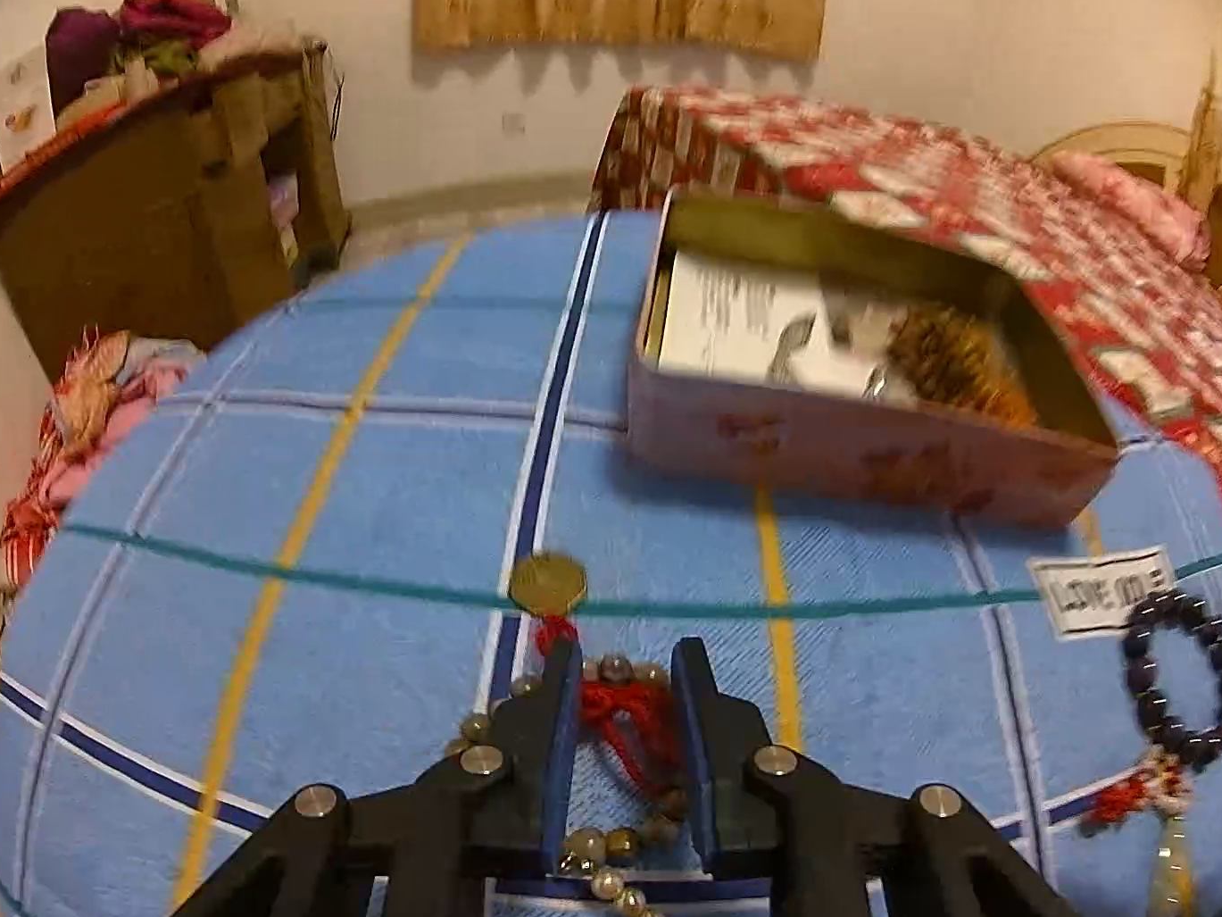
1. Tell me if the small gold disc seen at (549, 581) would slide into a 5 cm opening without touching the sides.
yes
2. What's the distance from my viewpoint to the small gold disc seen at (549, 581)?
about 16.1 cm
